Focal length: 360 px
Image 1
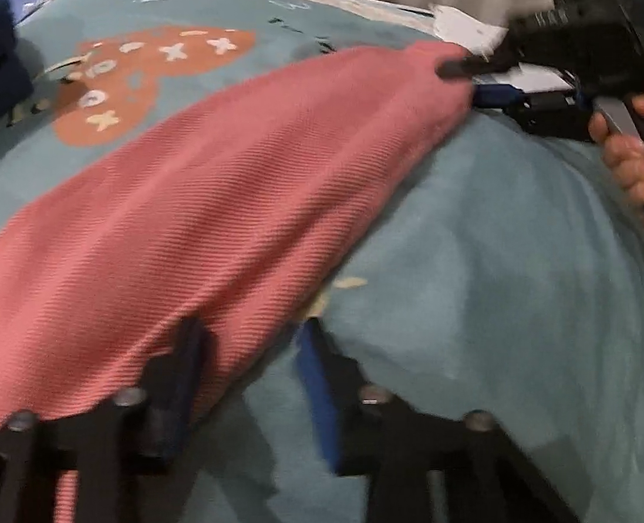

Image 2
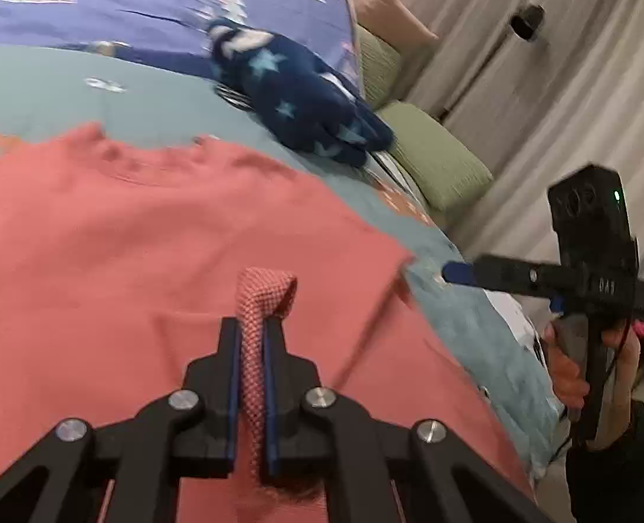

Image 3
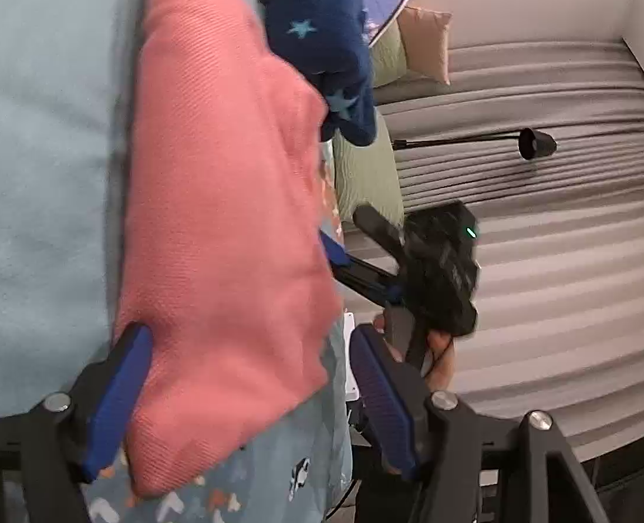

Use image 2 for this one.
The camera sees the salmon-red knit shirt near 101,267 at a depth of 163 millimetres.
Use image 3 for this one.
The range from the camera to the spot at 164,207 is 109 millimetres.
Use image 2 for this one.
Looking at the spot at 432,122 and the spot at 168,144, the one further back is the spot at 432,122.
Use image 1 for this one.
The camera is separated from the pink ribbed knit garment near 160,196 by 127 millimetres.
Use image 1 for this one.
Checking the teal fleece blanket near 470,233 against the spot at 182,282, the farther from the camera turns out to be the teal fleece blanket near 470,233.
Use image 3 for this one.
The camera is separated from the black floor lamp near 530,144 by 1209 millimetres.
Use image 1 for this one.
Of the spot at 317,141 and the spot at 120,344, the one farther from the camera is the spot at 317,141.
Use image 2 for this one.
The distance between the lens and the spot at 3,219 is 144 millimetres.
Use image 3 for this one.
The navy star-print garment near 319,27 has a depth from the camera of 294 millimetres.
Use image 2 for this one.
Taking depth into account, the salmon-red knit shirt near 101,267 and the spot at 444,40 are 1819 millimetres apart.
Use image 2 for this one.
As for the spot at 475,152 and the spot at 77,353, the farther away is the spot at 475,152.
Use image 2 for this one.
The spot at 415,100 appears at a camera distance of 1601 millimetres.
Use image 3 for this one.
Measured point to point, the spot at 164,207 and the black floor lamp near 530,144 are 1486 millimetres apart.
